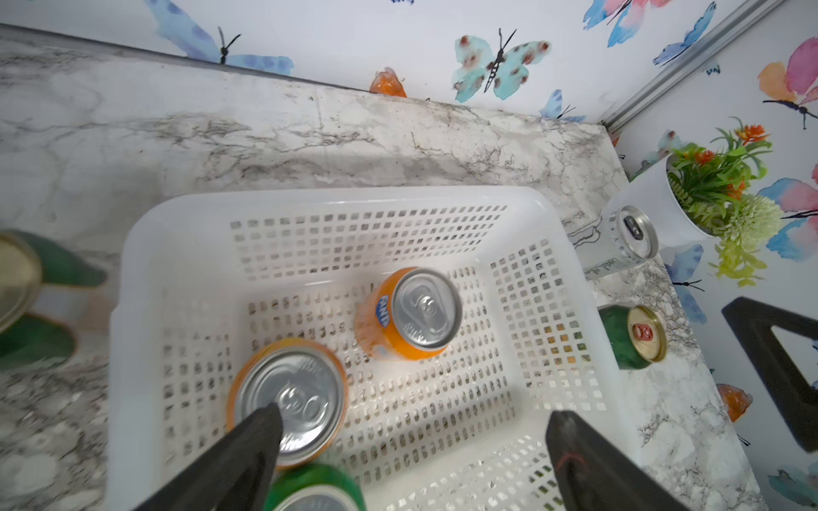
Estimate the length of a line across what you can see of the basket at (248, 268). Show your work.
True size ≈ 36.0 cm
Opposite edges: (111, 347), (610, 349)
Size in pixels = √((610 − 111)² + (349 − 347)²) = 499 px
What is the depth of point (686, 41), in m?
0.473
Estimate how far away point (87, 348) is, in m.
0.215
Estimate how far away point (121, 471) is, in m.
0.131
